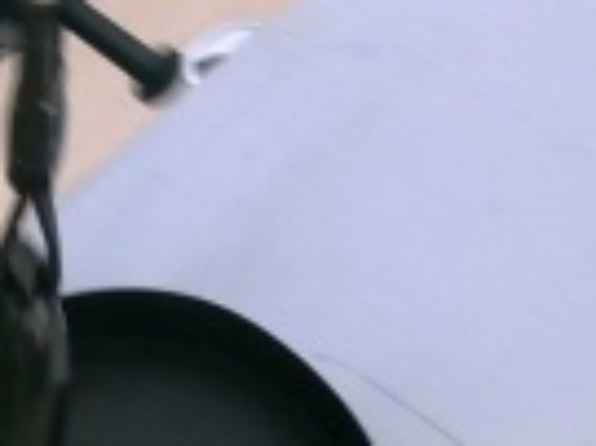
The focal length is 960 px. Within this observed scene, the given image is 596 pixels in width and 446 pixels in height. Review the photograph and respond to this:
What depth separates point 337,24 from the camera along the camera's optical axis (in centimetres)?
40.6

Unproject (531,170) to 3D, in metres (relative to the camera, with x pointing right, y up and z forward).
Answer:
(0.085, 0.020, 0.371)

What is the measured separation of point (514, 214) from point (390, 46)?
0.296 feet

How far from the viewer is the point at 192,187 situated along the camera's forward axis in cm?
35.2

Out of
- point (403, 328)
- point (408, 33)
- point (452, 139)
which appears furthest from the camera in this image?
point (408, 33)

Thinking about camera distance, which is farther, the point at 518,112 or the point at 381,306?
the point at 518,112

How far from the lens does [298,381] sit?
0.963ft

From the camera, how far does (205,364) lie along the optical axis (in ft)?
1.02

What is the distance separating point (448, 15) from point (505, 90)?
0.147 ft

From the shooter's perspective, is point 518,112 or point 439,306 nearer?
point 439,306

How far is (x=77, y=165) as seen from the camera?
1.214ft

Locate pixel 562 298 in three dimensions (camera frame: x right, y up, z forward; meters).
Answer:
(0.088, -0.026, 0.340)

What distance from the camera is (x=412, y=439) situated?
0.31 meters

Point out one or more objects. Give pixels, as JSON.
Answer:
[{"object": "short strap", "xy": [15, 373]}]

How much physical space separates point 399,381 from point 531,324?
0.05 meters

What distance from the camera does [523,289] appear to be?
0.34 m

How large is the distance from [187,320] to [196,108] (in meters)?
0.11

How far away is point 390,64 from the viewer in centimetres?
39.6
